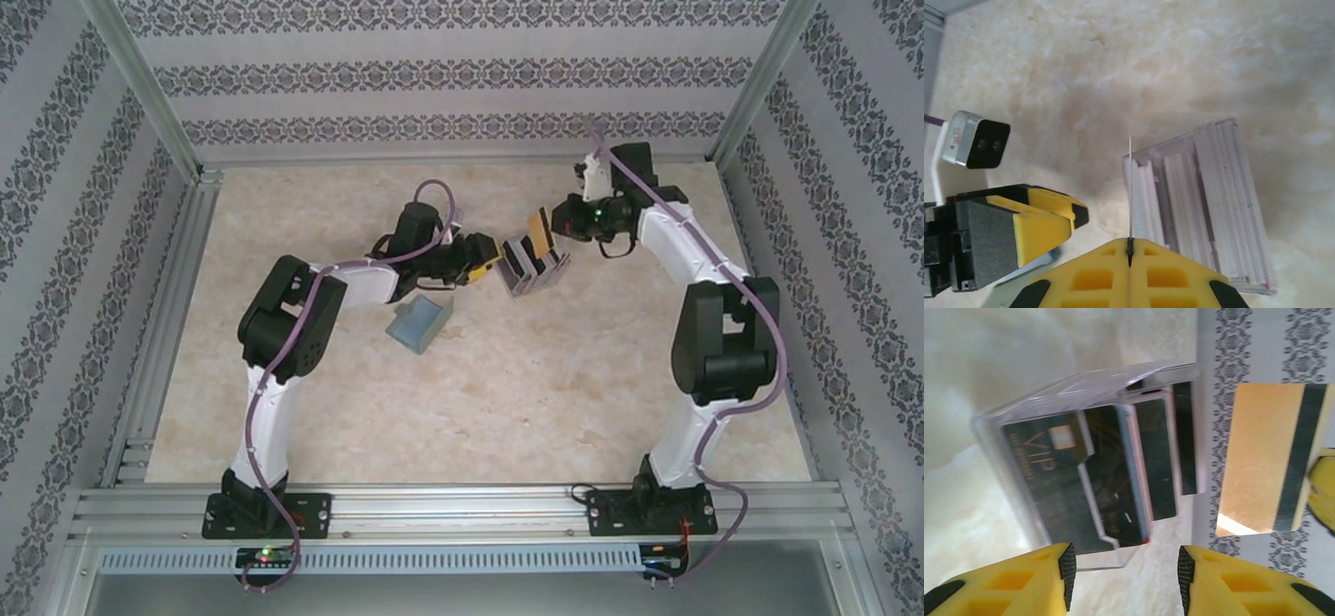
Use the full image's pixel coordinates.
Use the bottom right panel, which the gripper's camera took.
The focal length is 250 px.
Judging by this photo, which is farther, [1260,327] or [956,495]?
[1260,327]

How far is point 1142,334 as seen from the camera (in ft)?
0.909

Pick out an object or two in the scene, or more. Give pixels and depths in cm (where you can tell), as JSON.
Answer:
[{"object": "orange-yellow credit card", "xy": [1264, 455], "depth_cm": 13.5}, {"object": "clear slotted rack", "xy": [992, 439]}]

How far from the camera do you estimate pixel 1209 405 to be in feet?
1.904

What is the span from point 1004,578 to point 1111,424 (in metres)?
0.071

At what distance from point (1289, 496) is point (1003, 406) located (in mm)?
163

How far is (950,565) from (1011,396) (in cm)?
8.3

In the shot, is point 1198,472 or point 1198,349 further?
point 1198,349

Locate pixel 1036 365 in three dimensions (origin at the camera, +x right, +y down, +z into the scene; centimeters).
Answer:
(-5.1, -5.6, 14.2)

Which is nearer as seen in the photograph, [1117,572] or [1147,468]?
[1147,468]

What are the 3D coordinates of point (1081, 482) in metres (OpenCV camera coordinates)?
(-0.021, 0.009, 0.125)

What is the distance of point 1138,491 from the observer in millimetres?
132

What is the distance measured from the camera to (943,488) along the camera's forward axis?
102mm

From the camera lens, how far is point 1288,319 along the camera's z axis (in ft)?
1.625

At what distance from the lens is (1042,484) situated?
0.417 feet

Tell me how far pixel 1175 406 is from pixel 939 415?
0.123 metres

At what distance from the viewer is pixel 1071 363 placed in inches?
6.72

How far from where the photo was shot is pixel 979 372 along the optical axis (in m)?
0.113
